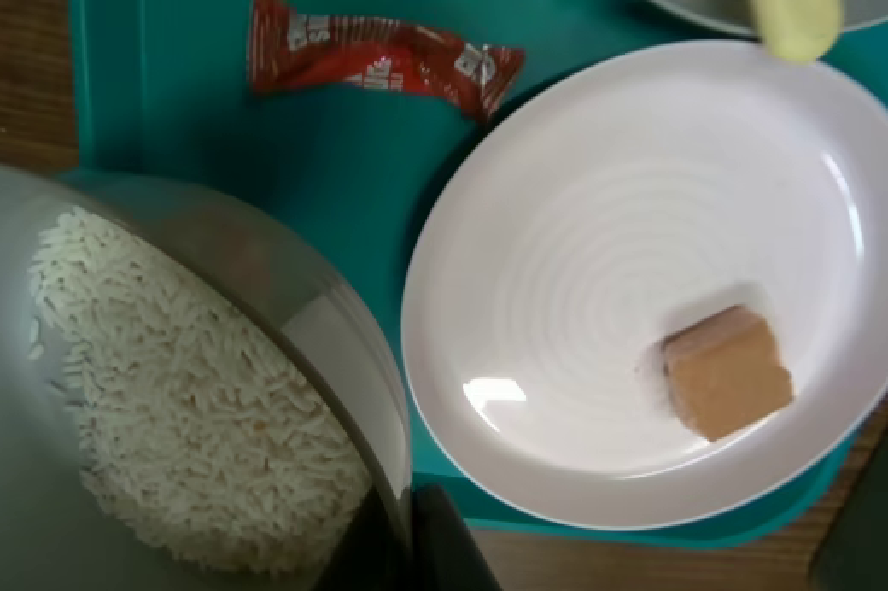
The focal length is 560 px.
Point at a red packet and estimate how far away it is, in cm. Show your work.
Location: (309, 50)
Edge pixels: (249, 44), (513, 79)
Apparent size = √((513 − 249)² + (79 − 44)²) = 266 px
Physical size ≈ 8.3 cm
Distance from the camera = focal length × physical size / apparent size = 560 × 8.3 / 266 = 17.5 cm
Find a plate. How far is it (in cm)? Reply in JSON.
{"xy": [701, 181], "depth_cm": 19.6}
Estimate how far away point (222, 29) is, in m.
0.18
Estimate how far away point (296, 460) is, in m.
0.11
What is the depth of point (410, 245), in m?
0.21
